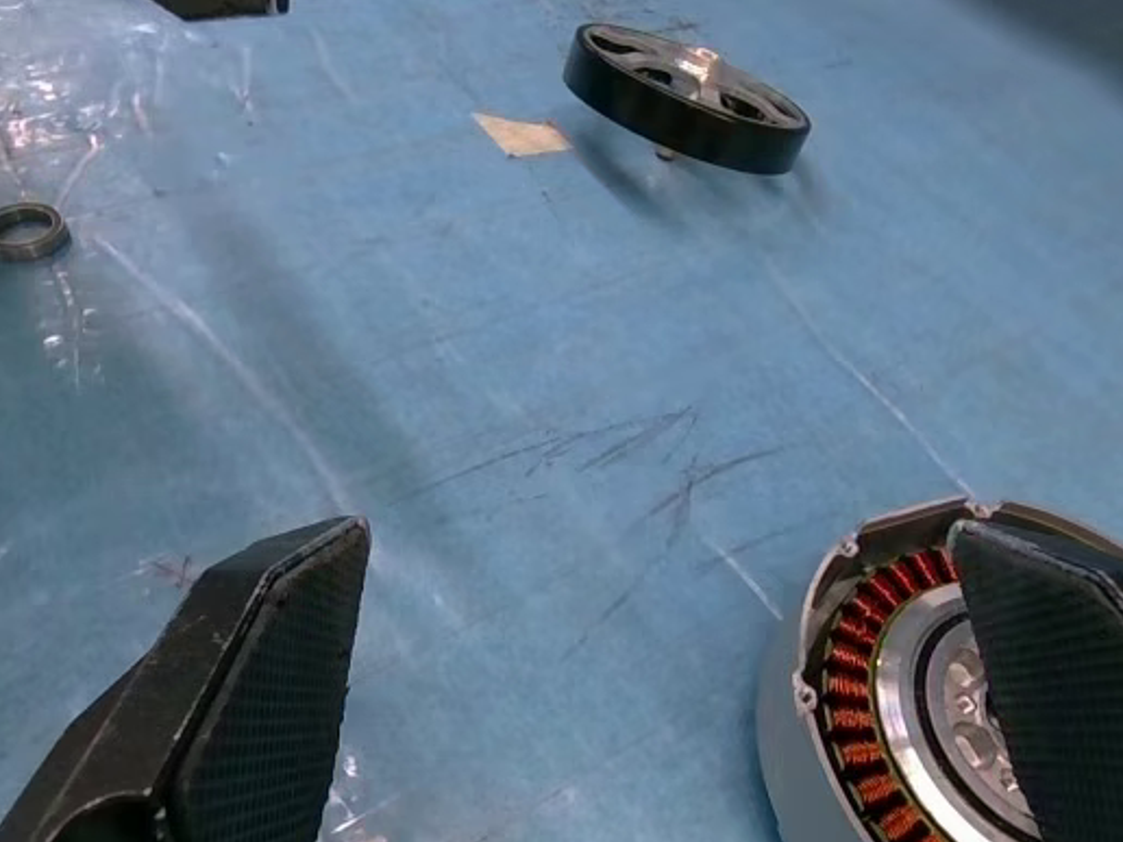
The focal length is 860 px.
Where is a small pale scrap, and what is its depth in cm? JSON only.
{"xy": [519, 138], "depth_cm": 29.7}
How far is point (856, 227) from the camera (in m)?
0.295
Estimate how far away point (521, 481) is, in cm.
20.3
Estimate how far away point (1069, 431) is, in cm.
24.6
